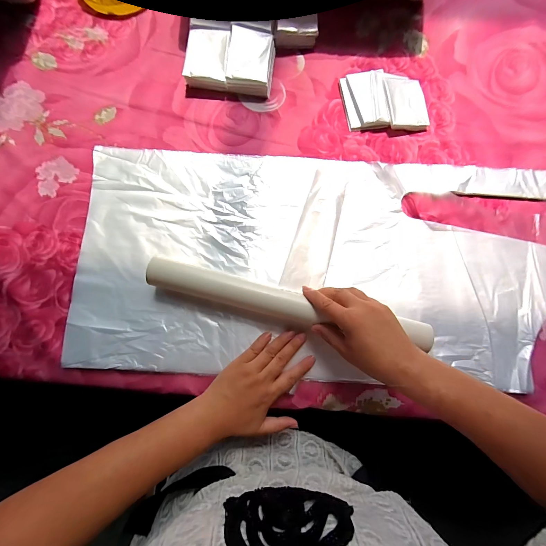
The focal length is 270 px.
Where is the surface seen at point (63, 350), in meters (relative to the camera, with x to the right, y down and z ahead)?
(-0.270, 0.100, 0.345)

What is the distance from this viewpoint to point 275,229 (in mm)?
375

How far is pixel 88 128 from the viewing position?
39.7cm

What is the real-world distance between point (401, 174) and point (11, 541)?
21.51 inches

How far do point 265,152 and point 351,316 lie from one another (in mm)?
270

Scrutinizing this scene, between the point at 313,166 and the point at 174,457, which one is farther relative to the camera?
the point at 313,166

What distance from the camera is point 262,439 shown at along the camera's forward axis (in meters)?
0.370

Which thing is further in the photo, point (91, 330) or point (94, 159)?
point (94, 159)

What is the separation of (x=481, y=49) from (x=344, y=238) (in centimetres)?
38.7

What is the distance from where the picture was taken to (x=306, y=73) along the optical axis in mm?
416

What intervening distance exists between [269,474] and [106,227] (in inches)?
14.47

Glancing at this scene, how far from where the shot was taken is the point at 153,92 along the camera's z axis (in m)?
0.409

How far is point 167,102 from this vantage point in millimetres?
407

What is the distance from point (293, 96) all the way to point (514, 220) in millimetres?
371

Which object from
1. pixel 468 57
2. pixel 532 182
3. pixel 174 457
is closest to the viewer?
pixel 174 457

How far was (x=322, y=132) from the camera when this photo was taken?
398 millimetres

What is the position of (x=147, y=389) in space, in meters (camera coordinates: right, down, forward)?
(-0.163, 0.151, 0.347)

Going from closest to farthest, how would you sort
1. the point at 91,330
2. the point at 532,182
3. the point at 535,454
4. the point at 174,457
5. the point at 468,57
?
the point at 535,454, the point at 174,457, the point at 91,330, the point at 532,182, the point at 468,57

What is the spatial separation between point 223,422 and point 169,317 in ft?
0.485

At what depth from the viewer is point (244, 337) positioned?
1.163ft

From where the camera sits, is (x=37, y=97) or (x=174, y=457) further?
(x=37, y=97)

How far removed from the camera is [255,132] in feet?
1.331

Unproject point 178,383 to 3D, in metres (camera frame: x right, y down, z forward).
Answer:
(-0.124, 0.144, 0.350)
